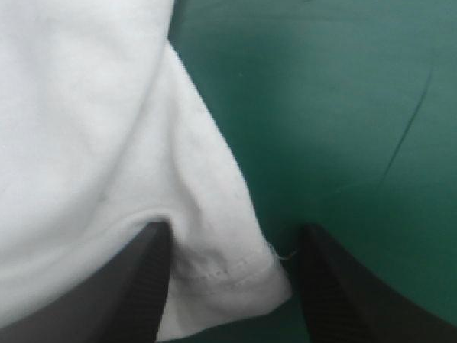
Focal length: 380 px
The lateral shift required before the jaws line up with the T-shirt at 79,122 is 4.3 centimeters left.
